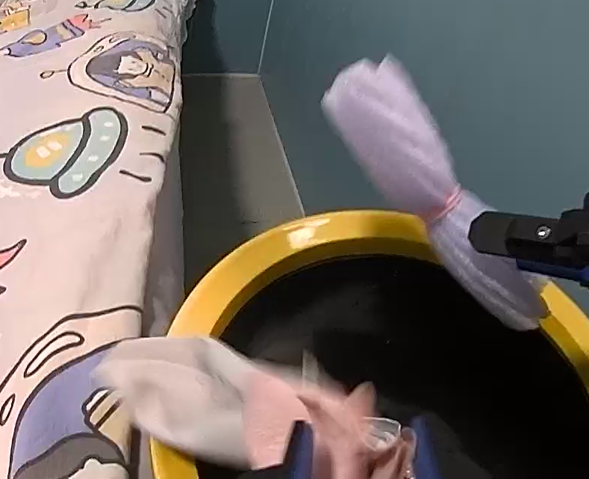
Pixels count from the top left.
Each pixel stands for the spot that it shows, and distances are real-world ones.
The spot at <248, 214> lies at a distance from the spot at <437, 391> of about 858 mm.
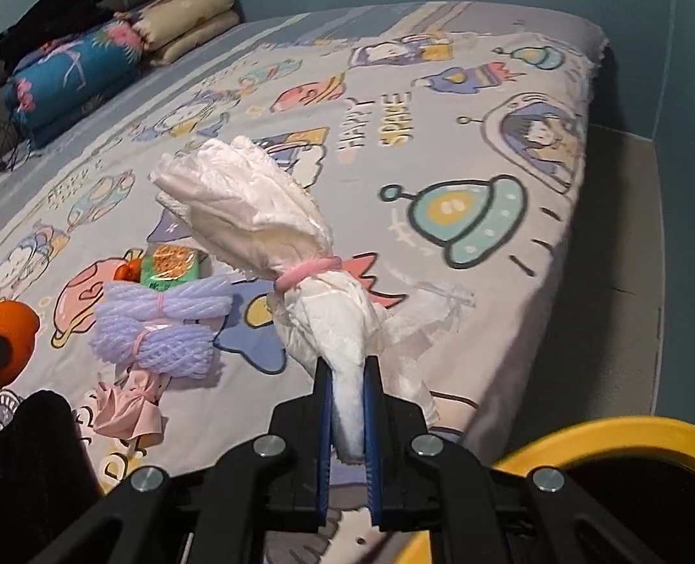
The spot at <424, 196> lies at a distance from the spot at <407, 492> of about 415 mm.
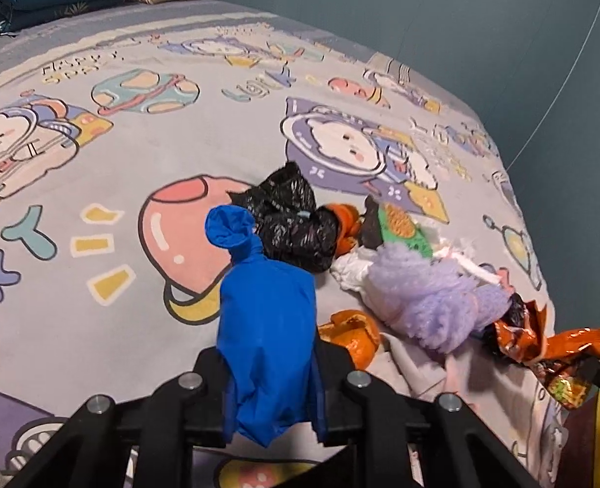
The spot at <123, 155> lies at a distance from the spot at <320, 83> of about 484 mm.
